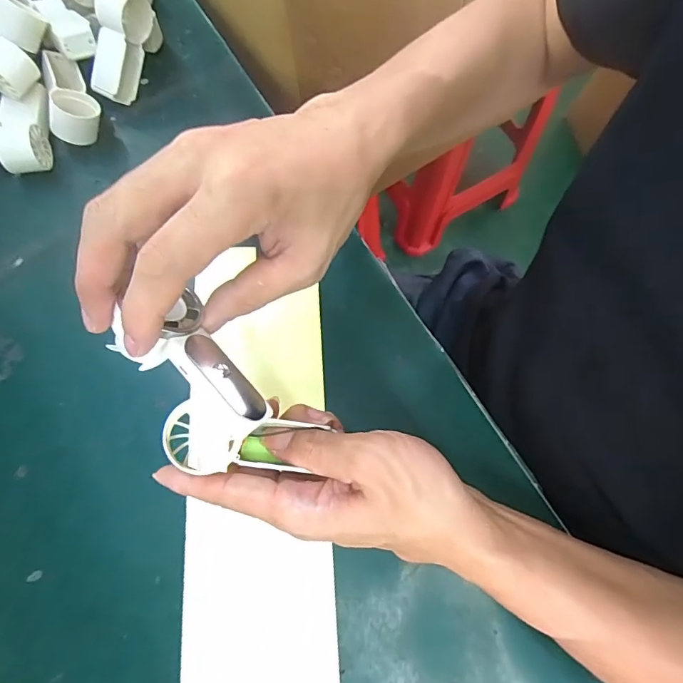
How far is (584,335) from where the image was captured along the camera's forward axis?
342 mm

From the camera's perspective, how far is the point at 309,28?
0.405m

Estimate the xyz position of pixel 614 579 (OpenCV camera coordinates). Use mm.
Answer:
(155, 135, 258)

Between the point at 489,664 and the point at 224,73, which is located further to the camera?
the point at 224,73

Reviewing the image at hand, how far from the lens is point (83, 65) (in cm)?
44.2

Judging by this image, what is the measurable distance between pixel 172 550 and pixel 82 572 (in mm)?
64

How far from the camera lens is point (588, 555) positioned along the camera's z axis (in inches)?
10.47

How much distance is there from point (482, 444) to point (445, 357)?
7.6 centimetres

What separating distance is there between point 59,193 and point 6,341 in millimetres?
150

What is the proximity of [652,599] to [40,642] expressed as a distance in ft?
1.306

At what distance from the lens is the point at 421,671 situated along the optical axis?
12.47 inches

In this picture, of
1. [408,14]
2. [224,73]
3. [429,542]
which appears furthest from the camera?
[224,73]

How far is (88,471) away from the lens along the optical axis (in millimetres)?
359

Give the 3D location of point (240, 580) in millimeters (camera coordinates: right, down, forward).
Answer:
(-74, 176, 334)

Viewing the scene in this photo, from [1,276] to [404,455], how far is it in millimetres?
394

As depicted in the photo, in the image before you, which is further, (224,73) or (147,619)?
(224,73)

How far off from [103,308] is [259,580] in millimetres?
236

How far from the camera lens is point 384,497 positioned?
0.221 m

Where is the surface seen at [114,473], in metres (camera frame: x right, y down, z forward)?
(-0.180, 0.104, 0.360)

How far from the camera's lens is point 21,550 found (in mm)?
336

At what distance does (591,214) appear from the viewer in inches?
12.14

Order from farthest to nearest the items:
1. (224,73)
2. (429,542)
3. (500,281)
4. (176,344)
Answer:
(500,281)
(224,73)
(429,542)
(176,344)
